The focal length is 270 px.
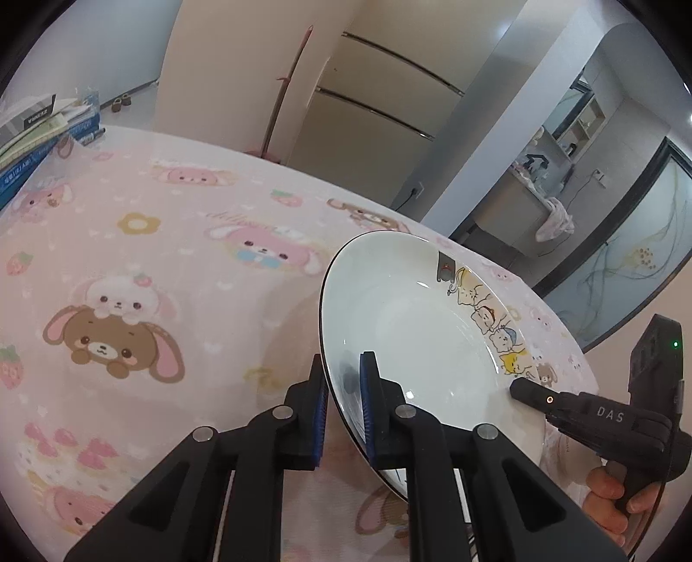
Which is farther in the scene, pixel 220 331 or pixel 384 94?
pixel 384 94

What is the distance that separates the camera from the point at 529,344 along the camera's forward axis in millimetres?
280

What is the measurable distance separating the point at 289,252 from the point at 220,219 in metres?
0.062

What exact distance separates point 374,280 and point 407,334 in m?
0.044

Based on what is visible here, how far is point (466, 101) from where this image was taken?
1103 mm

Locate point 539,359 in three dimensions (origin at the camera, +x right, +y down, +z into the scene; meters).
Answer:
(0.255, 0.089, 0.273)

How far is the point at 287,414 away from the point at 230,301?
0.096 m

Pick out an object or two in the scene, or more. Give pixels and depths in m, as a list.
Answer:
- white cartoon-cat plate (411, 346): 0.176 m
- table (172, 268): 0.143 m

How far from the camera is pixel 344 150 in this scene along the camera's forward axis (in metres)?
0.968

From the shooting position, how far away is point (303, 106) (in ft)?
3.210

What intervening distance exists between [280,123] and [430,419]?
1351 millimetres

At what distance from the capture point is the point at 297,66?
33.08 inches

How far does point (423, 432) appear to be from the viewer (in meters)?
0.068

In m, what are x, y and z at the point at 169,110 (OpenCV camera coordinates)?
(-1.020, -1.053, 1.011)

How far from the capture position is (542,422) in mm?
151

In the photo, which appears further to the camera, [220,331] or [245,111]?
[245,111]

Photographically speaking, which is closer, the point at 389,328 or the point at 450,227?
the point at 389,328

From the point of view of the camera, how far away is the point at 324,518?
0.096 m
